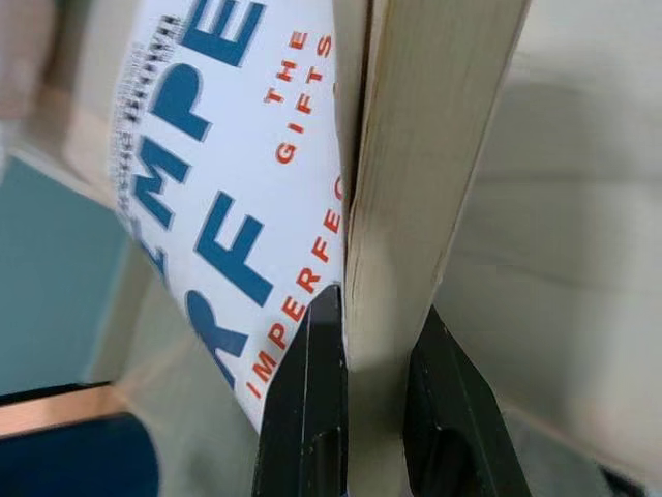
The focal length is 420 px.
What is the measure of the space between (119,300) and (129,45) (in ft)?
2.89

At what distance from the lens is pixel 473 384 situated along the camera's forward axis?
2.76 inches

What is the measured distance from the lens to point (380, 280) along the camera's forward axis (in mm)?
69

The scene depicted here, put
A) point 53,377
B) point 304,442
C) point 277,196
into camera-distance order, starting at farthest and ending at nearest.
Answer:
point 53,377
point 277,196
point 304,442

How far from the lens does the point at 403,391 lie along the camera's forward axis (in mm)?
77

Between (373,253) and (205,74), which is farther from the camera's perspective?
(205,74)

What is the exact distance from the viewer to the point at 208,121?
14.2 centimetres

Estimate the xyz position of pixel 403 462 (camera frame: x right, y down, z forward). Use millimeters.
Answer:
(14, 43, 81)

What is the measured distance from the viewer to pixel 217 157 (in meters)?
0.14

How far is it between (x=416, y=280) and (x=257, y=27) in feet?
0.34

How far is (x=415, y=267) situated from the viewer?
6.9 centimetres

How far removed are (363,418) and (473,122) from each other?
0.06 metres

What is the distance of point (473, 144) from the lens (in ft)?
0.22

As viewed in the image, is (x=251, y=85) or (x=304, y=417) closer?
(x=304, y=417)

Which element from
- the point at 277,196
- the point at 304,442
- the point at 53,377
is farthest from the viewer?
the point at 53,377

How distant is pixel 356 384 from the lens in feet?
0.25

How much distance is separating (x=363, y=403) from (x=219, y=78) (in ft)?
0.38

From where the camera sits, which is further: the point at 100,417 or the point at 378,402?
the point at 100,417

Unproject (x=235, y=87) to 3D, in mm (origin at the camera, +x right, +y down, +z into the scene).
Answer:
(-31, -50, 135)

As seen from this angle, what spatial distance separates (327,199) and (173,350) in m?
0.86

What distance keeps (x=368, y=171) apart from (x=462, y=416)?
0.136ft

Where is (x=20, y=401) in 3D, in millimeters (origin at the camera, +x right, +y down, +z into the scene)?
(-635, 323, 853)

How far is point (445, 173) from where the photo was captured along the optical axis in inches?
2.63
